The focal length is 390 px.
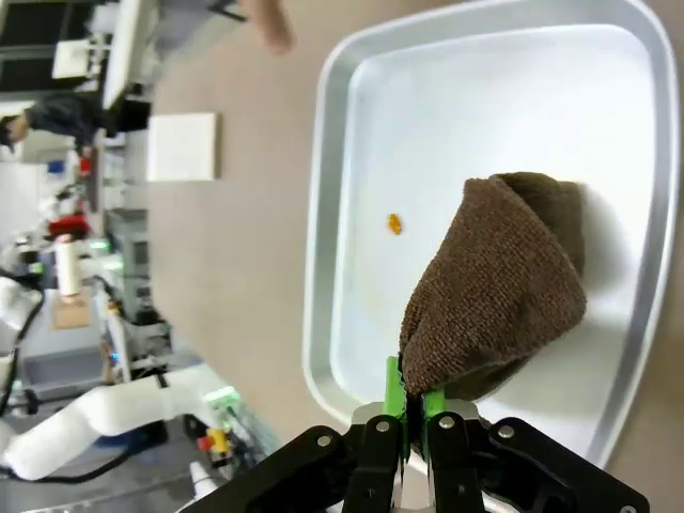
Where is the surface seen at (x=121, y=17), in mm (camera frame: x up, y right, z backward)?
(1297, -1112, -1498)

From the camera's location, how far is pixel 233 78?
1.689 feet

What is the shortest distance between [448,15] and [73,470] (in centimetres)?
426.1

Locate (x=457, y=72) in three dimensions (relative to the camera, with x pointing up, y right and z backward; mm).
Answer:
(146, 91, -256)

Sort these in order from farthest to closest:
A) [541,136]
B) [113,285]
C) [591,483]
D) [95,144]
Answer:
1. [113,285]
2. [95,144]
3. [541,136]
4. [591,483]

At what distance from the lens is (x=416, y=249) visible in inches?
12.11

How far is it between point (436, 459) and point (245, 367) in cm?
52.2

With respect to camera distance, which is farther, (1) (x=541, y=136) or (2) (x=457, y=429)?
(1) (x=541, y=136)

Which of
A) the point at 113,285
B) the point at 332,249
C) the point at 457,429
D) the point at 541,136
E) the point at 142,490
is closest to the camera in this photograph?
the point at 457,429

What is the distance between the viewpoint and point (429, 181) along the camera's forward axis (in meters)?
0.291

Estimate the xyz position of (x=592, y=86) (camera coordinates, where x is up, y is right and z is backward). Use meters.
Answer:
(0.112, 0.158, -0.185)

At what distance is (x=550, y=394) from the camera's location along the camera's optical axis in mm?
228

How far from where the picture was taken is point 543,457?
7.9 centimetres

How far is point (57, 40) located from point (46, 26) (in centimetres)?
32.8

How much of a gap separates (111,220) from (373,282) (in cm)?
245.6

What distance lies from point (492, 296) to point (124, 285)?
90.01 inches

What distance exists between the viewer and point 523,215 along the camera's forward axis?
110 millimetres

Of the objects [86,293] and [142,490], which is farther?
[142,490]

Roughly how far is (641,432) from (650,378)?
37 millimetres

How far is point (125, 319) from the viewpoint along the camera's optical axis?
2134mm

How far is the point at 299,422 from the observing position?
18.48 inches

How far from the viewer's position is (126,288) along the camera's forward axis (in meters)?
2.029

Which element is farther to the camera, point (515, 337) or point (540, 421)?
point (540, 421)
